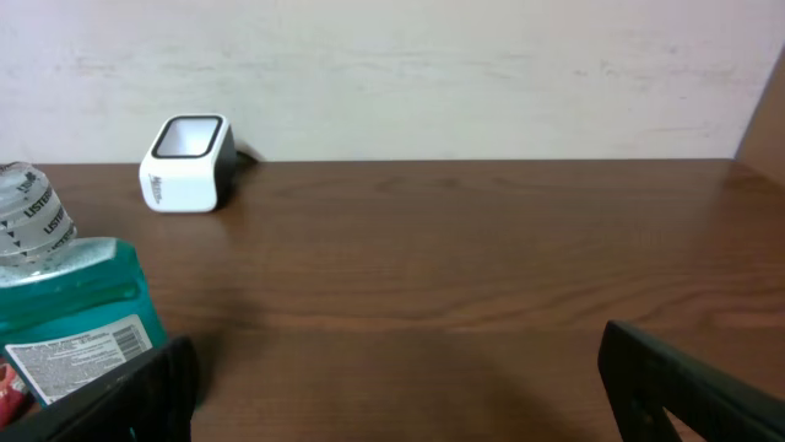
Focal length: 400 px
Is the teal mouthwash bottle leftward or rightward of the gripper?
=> left
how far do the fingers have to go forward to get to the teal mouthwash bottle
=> 7.7 centimetres
